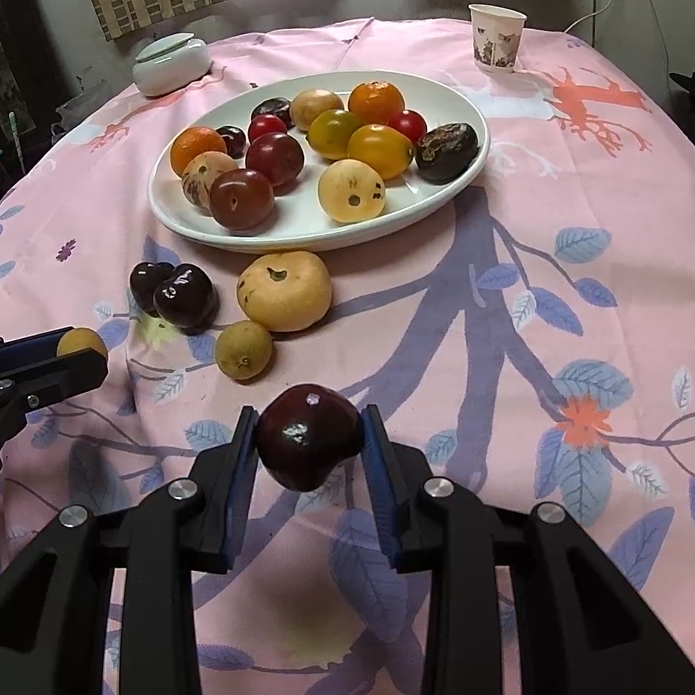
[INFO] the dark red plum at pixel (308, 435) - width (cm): 3
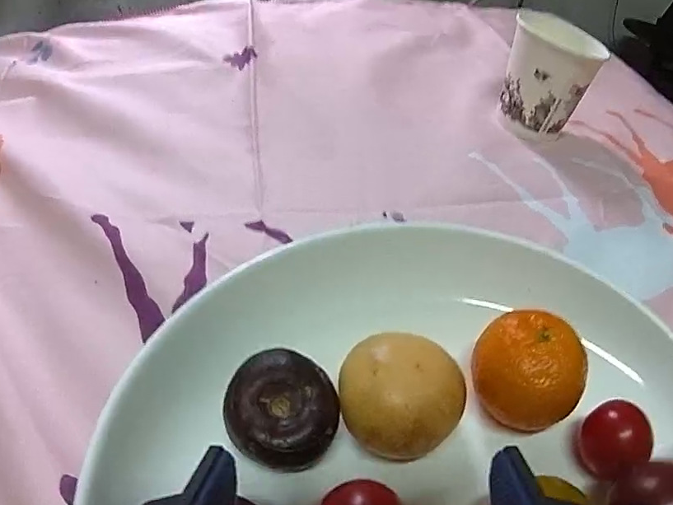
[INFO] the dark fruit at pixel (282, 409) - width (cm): 4
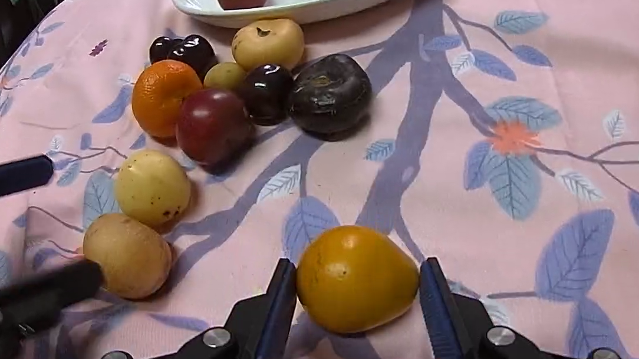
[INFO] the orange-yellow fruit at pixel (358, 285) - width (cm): 4
